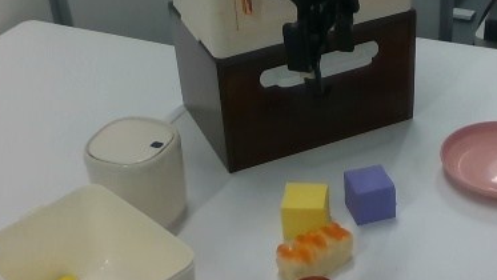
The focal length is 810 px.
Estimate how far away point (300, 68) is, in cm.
94.1
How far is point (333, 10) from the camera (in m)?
0.973
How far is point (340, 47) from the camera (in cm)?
104.8
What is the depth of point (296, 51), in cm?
93.0
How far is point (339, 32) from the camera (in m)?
1.034
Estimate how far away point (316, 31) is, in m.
0.952
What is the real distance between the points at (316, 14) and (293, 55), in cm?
5.4
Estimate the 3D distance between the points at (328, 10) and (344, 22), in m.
0.077
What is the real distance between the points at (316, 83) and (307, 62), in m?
0.048
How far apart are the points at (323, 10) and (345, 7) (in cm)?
4.9
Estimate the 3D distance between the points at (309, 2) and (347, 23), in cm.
11.2
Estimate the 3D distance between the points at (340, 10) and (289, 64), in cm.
9.4
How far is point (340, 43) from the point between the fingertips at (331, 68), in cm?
4.5
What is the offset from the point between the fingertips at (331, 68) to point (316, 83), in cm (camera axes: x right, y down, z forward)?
-2.2, 2.0, -4.4
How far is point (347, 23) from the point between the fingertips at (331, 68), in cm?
6.1
